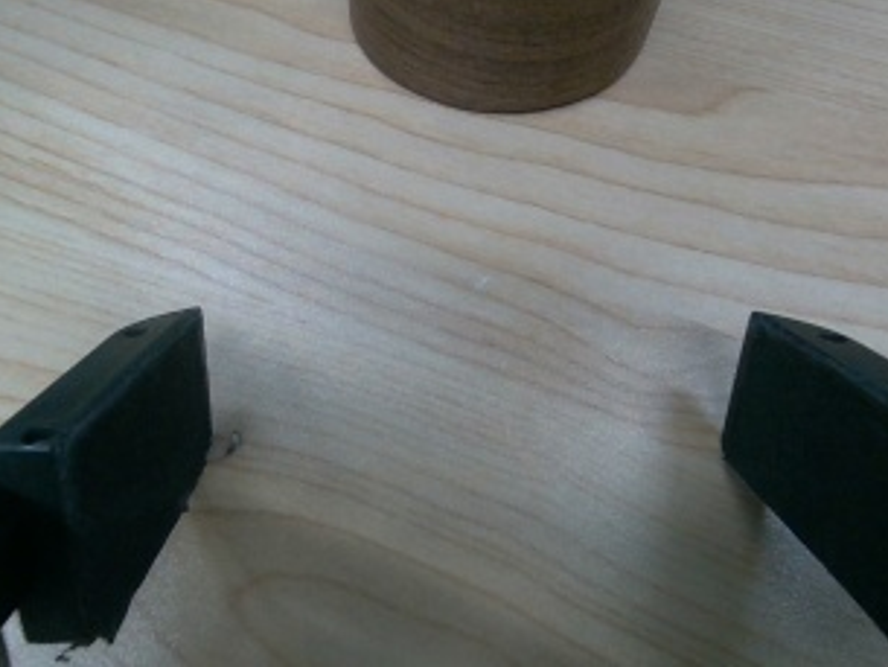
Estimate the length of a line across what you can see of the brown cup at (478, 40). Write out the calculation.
Physical size ≈ 6.1 cm
Endpoints: (356, 40), (644, 40)
Size in the image = 644 - 356 = 288 px
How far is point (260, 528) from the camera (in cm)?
9.5
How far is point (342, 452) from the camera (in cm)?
10.1
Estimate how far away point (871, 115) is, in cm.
13.3
